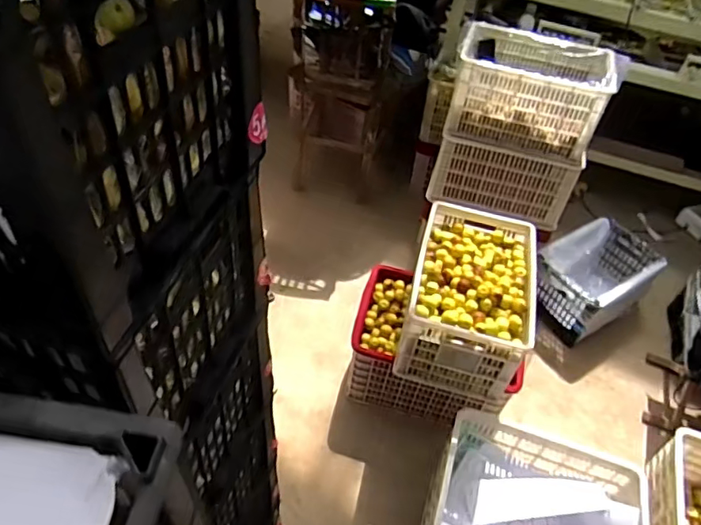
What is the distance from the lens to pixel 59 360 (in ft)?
1.411

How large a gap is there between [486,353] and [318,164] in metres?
1.264

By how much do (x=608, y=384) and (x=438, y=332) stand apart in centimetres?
81.6

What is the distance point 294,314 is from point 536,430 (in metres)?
0.893

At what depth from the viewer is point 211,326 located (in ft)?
1.932

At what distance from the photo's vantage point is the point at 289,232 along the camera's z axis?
2344 millimetres

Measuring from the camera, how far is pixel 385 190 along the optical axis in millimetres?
2278

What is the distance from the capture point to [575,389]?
1.781m

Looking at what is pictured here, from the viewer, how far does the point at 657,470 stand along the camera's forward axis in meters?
1.431

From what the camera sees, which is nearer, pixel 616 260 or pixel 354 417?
pixel 354 417

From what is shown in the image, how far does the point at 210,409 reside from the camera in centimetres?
63.7

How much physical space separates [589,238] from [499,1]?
1005 mm

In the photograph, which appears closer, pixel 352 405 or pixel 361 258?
pixel 352 405

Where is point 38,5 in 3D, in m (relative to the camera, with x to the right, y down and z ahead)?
(-0.149, -0.123, 0.257)

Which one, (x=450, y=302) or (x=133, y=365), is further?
(x=450, y=302)

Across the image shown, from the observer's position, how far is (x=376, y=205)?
2296 millimetres

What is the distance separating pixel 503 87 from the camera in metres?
1.591

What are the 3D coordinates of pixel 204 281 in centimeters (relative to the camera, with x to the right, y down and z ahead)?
(-14.5, 1.8, 53.2)

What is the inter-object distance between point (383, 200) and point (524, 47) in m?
0.822

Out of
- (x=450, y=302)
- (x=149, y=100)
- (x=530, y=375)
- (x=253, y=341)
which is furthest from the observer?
(x=530, y=375)

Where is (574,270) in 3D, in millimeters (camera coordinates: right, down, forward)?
(785, 26, 1876)

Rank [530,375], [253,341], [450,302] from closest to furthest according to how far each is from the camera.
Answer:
[253,341]
[450,302]
[530,375]

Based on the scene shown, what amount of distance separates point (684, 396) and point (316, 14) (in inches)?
66.62
